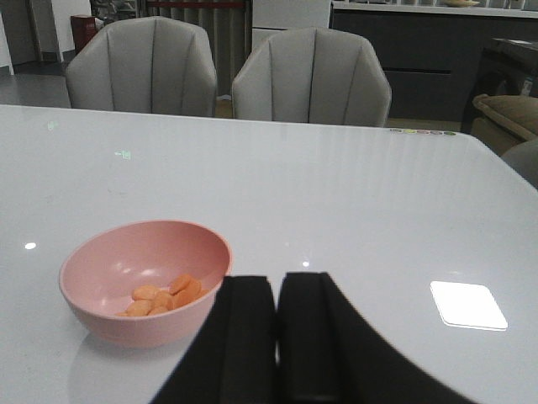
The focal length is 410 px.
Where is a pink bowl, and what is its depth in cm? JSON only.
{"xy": [131, 256], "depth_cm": 38.7}
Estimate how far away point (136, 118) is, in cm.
89.9
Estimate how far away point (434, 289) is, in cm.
41.1
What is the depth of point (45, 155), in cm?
68.9
